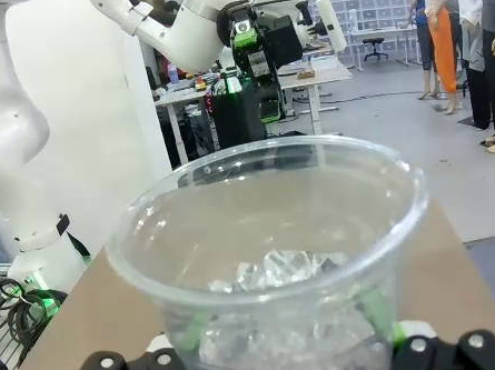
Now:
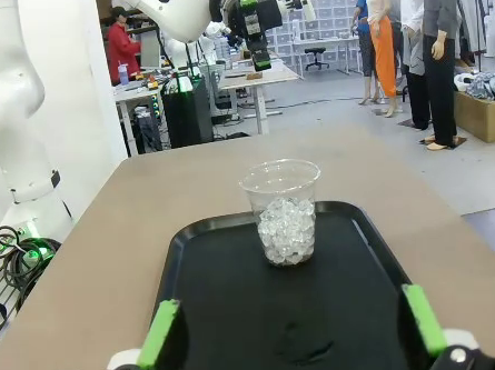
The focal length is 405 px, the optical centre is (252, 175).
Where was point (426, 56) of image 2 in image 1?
[486, 51]
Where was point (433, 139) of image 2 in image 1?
[494, 140]
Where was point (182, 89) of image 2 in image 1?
[231, 90]
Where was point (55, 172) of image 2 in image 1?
[62, 217]
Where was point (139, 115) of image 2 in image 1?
[190, 113]
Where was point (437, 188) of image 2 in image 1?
out of view
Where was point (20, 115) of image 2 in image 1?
[16, 161]
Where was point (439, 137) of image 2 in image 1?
out of view
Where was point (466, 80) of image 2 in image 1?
out of view
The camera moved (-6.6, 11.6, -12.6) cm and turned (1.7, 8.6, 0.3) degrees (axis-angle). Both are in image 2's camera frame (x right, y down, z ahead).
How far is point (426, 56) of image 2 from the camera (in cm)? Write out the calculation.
In image 1: (486, 51)
Lens distortion: too large to triangulate
Depth by eye ≈ 296.8 cm
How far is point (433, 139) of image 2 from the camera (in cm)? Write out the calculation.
In image 1: (494, 140)
Lens distortion: too large to triangulate
Depth by eye ≈ 320.5 cm
